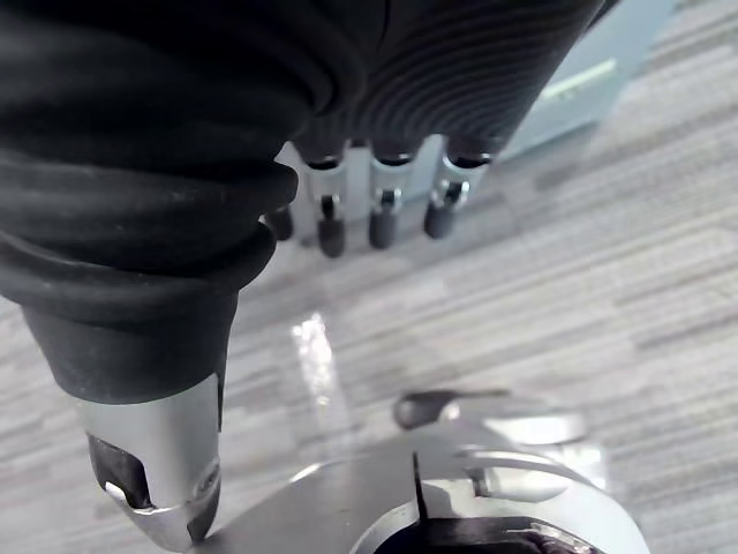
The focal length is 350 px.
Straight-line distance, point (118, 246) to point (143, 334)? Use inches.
approx 0.7 in
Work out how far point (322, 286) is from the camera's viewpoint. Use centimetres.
Depth: 65.8 cm.
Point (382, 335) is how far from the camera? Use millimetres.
About 617 mm from the camera.
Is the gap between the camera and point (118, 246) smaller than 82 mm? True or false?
True.
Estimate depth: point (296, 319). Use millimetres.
659 mm from the camera.
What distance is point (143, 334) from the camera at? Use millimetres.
60 mm or so.
